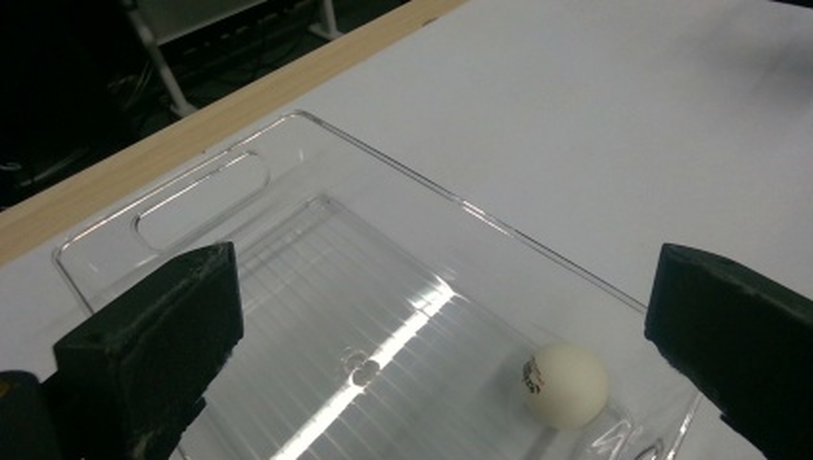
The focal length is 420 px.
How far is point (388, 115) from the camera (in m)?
0.396
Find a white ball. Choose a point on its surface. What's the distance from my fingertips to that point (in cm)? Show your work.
Where the fingertips would meet: at (441, 257), depth ~ 11.4 cm
White ball: at (566, 380), depth ~ 18.9 cm
Ahead = object depth - fingertip depth = 18.9 - 11.4 = 7.5 cm
Right of the fingertips ~ 6.3 cm
Down from the fingertips ~ 6.1 cm
Distance = sqrt(ahead**2 + right**2 + down**2) = sqrt(7.5**2 + 6.3**2 + 6.1**2) = 11.5 cm
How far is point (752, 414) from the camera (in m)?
0.067
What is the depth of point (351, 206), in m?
0.325
